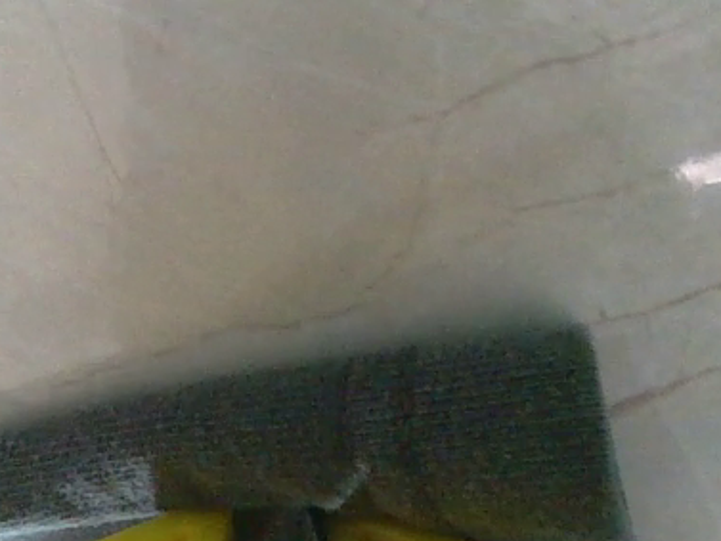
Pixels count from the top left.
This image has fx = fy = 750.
Q1. Give me the range from the camera to point <326, 41>.
A1. 6.1 cm

Q2. distance camera point <155, 310>
A2. 7.6 cm

Q3. How far from the camera would you say point <90, 48> is?
A3. 6.1 cm

Q4. Tell me how far into the scene point <293, 308> sits, measured from the camera.
A4. 7.6 cm

Q5. For the log: distance between point <192, 194> and point <385, 260>?
A5. 1.9 cm

